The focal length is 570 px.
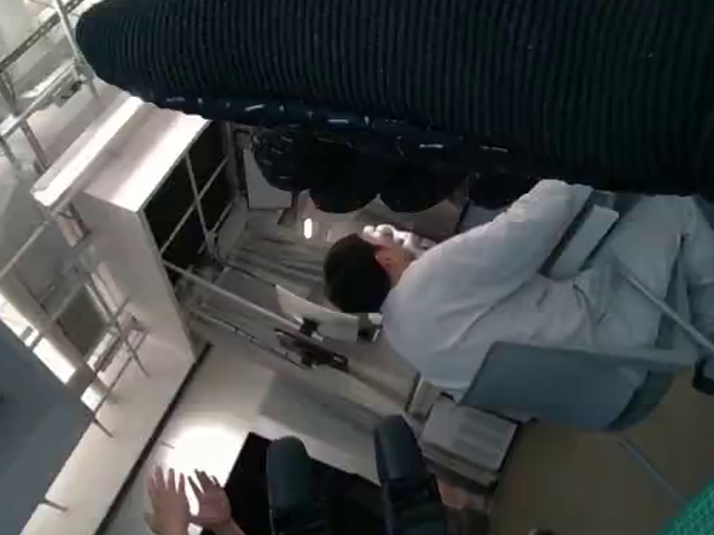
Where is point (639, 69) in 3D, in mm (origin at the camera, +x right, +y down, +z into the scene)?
(27, -19, 55)

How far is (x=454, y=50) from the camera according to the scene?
0.060 m

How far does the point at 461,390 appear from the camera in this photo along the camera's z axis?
1.095m

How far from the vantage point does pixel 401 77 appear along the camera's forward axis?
63 mm

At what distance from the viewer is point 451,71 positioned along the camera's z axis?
0.061 m

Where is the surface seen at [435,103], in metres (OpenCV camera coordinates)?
(0.009, -0.018, 0.063)

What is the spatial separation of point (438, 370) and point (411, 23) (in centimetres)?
105.7

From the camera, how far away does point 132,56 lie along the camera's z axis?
76 millimetres

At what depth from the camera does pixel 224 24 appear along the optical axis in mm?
68

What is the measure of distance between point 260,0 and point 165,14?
0.015 metres

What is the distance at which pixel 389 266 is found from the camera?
1097 millimetres

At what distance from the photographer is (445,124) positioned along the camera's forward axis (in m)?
0.064

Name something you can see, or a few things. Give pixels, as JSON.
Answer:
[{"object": "seated person", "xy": [502, 296]}]

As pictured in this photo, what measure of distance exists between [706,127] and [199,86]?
0.057 meters

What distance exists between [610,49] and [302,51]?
0.033 m
